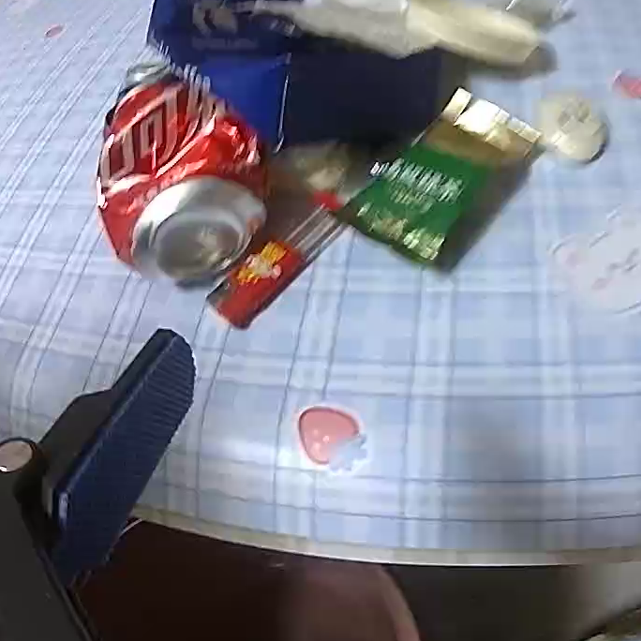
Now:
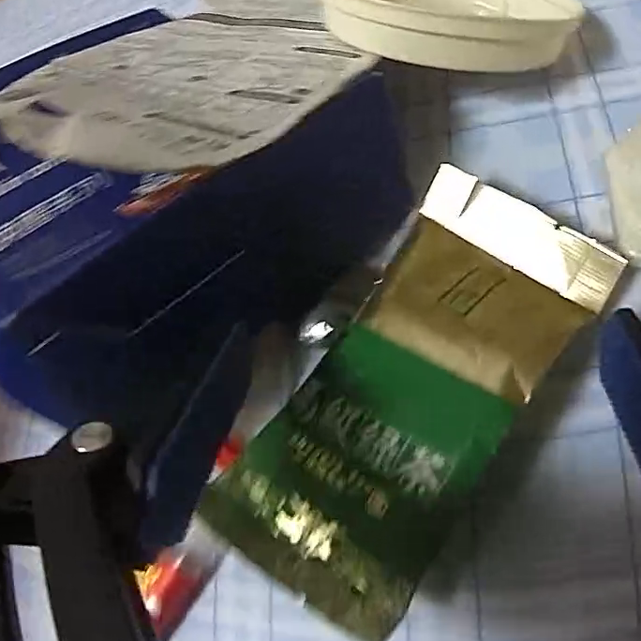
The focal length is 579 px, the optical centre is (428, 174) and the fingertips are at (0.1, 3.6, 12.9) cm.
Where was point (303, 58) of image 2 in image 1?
[404, 31]
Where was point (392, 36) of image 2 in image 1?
[444, 33]
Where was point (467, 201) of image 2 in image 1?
[467, 106]
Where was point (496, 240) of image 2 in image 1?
[482, 122]
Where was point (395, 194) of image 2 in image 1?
[428, 111]
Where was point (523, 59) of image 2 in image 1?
[508, 58]
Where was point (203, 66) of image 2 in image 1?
[351, 24]
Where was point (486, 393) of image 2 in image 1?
[476, 165]
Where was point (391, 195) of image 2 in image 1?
[431, 105]
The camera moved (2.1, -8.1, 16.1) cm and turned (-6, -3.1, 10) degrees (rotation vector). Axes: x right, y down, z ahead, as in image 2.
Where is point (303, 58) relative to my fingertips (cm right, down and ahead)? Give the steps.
In image 1: (404, 31)
Lens distortion: small
With the camera's turn undone = (404, 31) rotated by (6, 3.1, -10) degrees = (404, -31)
Parallax in x = 404 − 303 = 101 px
Pixels from centre = 404 − 428 = -24 px
Depth = (focal length × move right − pixels from centre × move ahead) ÷ parallax = (579 × 2.1 − (-24) × 16.1) ÷ 101 = (1215.9 − (-386.4)) ÷ 101 = 1602.3 ÷ 101 = 15.9 cm
Right of the camera = (x − centre x) × depth ÷ focal length = (303 − 428) × 15.9 ÷ 579 = -3.4 cm
Down from the camera = (y − centre y) × depth ÷ focal length = (58 − 174) × 15.9 ÷ 579 = -3.2 cm
Offset = (right, down, depth) − fingertips = (-3.4, -3.2, 15.9) − (0.1, 3.6, 12.9) = (-3.5, -6.8, 3.0) cm
Would the fingertips close on that exact spot? no
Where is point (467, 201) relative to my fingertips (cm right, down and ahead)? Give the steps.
In image 1: (467, 106)
Lens distortion: small
With the camera's turn undone = (467, 106) rotated by (6, 3.1, -10) degrees = (481, 35)
Parallax in y = 35 − 201 = -166 px
Pixels from centre = 35 − 174 = -139 px
Depth = (focal length × move down − pixels from centre × move ahead) ÷ parallax = (579 × (-8.1) − (-139) × 16.1) ÷ (-166) = (-4689.9 − (-2237.9)) ÷ (-166) = -2452 ÷ (-166) = 14.8 cm
Right of the camera = (x − centre x) × depth ÷ focal length = (467 − 428) × 14.8 ÷ 579 = 1.0 cm
Down from the camera = (y − centre y) × depth ÷ focal length = (201 − 174) × 14.8 ÷ 579 = 0.7 cm
Offset = (right, down, depth) − fingertips = (1.0, 0.7, 14.8) − (0.1, 3.6, 12.9) = (0.9, -2.9, 1.9) cm
Would the fingertips close on that exact spot? no
